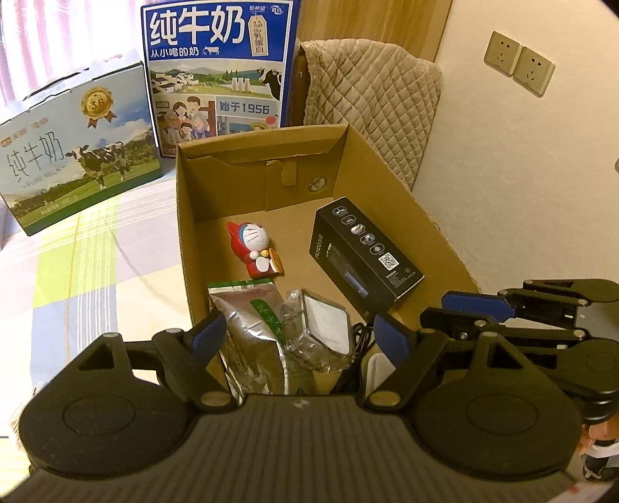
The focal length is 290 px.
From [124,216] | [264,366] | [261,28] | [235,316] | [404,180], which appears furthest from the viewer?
[404,180]

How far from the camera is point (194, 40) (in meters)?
0.298

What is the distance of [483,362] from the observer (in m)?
0.067

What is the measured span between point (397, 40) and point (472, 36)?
0.200 m

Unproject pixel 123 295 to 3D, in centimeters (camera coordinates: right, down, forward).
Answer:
(-21.8, 5.9, 30.2)

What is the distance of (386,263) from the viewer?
273 millimetres

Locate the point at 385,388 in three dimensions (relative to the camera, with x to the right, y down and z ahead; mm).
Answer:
(21, 35, 64)

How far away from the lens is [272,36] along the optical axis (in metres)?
0.297

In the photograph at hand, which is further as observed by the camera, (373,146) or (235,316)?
(373,146)

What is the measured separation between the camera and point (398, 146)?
2.250 ft

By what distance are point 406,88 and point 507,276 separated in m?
0.534

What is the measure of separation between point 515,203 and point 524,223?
0.054 metres

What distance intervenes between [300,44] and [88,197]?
43.7cm

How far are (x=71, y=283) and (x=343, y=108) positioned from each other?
0.567 m

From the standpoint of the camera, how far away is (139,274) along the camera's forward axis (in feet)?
1.058

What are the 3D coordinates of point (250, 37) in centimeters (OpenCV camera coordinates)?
(-6.6, -27.0, 29.8)

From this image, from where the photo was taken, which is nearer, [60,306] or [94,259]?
[60,306]

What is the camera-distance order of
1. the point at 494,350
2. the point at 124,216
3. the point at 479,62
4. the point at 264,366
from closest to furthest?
the point at 494,350 < the point at 264,366 < the point at 124,216 < the point at 479,62

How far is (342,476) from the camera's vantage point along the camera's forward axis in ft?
0.126

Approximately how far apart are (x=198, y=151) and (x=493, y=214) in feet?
2.216

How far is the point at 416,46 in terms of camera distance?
538mm

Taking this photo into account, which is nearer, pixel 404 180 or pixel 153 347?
pixel 153 347

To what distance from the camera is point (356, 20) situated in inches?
17.33
